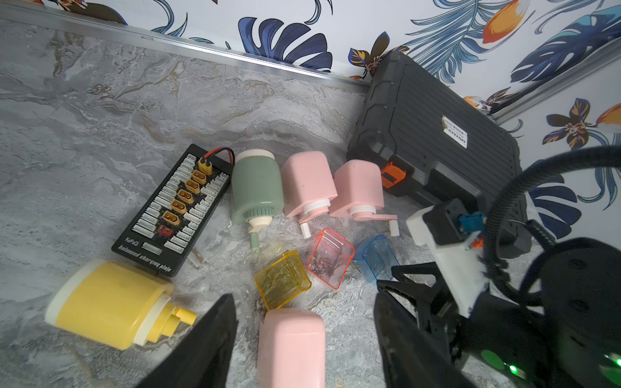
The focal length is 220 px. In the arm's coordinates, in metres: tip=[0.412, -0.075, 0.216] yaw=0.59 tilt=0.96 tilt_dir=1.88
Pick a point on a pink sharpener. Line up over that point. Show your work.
Pink sharpener: at (356, 204)
Going straight down, the gripper lands at: (245, 297)
Error right in the image ≈ 0.122 m
Error up in the image ≈ 0.103 m
Image right, in the arm's axes = (cos(yaw), sin(yaw)) = (cos(0.59), sin(0.59)) = (0.831, 0.556)
Image up, in the arm's axes = (-sin(yaw), cos(yaw)) = (-0.556, 0.831)
Move = error right × image right + error up × image up = 0.122 × (0.831, 0.556) + 0.103 × (-0.556, 0.831) = (0.044, 0.153) m
Goal = tip + move = (0.412, -0.075) + (0.044, 0.153) = (0.456, 0.078) m
Length of the move = √(0.044² + 0.153²) = 0.159 m
Lined up to begin with (within 0.02 m)? 0.159 ≥ 0.02, so no
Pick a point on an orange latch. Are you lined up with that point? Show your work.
Orange latch: at (393, 174)
Going straight down, the gripper lands at: (245, 297)
Error right in the image ≈ 0.208 m
Error up in the image ≈ 0.167 m
Image right, in the arm's axes = (cos(yaw), sin(yaw)) = (cos(0.59), sin(0.59)) = (0.831, 0.556)
Image up, in the arm's axes = (-sin(yaw), cos(yaw)) = (-0.556, 0.831)
Move = error right × image right + error up × image up = 0.208 × (0.831, 0.556) + 0.167 × (-0.556, 0.831) = (0.080, 0.254) m
Goal = tip + move = (0.412, -0.075) + (0.080, 0.254) = (0.492, 0.179) m
Length of the move = √(0.080² + 0.254²) = 0.266 m
Lined up (within 0.02 m)? 0.266 ≥ 0.02, so no
